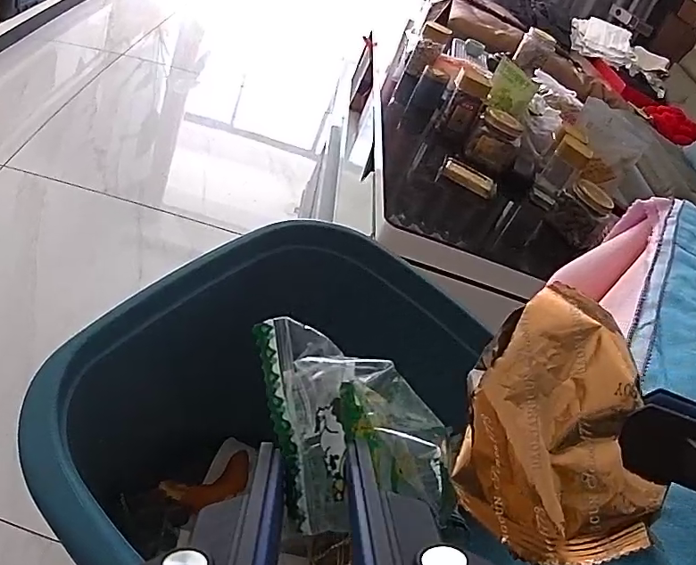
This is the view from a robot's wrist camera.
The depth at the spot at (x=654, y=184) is 1.67 m.
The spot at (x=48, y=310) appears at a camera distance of 0.93 m.
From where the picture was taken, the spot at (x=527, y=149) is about 0.98 m away.
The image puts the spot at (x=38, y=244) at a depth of 1.02 m.
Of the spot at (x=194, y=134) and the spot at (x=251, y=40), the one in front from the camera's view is the spot at (x=194, y=134).
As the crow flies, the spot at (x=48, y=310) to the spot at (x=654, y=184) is 1.83 m.
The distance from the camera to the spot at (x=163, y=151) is 1.41 m.
